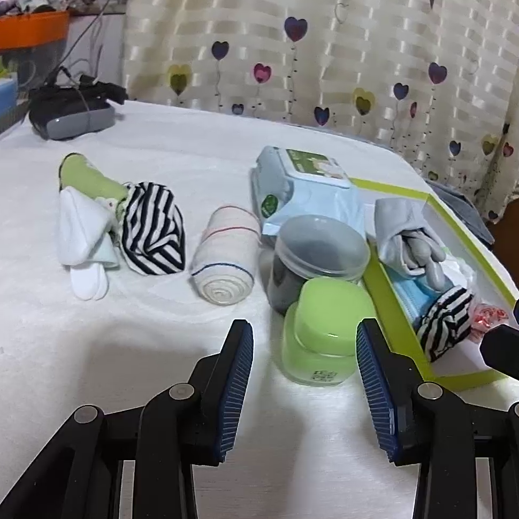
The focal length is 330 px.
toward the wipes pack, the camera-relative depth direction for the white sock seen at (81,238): farther
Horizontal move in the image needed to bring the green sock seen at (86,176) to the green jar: right.
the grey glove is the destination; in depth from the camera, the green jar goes farther
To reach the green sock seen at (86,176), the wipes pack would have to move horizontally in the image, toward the left.
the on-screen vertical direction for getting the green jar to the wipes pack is up
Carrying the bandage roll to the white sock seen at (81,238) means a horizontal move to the left in the frame.
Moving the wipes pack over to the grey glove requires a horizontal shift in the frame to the right.
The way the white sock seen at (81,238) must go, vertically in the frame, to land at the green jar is down.
